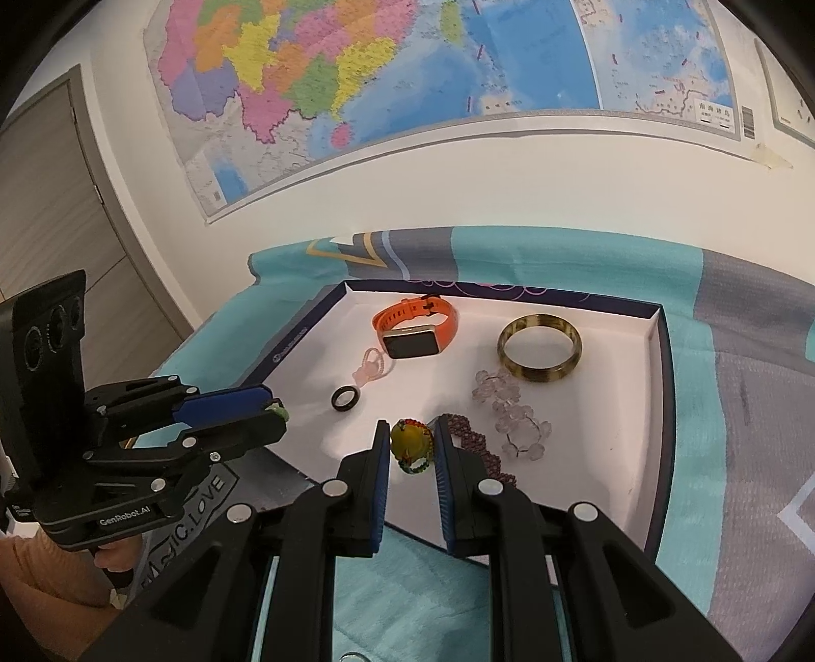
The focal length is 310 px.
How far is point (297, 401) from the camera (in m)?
0.250
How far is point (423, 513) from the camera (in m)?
0.154
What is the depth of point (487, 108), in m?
0.209
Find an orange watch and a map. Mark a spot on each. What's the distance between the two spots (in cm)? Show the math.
Orange watch: at (428, 338), depth ≈ 23.0 cm
Map: at (255, 109), depth ≈ 30.7 cm
Difference across the image ≈ 41.5 cm
Depth difference = 30.7 - 23.0 = 7.7 cm
Straight-line distance = √(difference across the image² + depth difference²) = √(41.5² + 7.7²) = 42.2 cm
